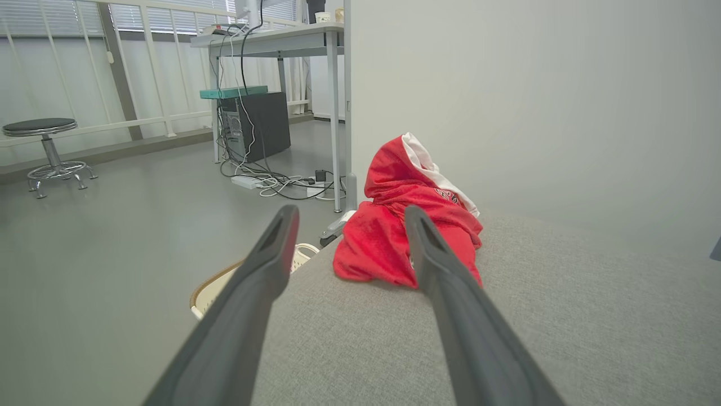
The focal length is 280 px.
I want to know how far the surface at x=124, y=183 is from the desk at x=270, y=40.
4.5 ft.
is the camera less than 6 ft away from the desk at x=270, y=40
Yes.
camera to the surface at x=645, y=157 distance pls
1.9 ft.
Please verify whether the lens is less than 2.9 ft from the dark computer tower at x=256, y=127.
No.
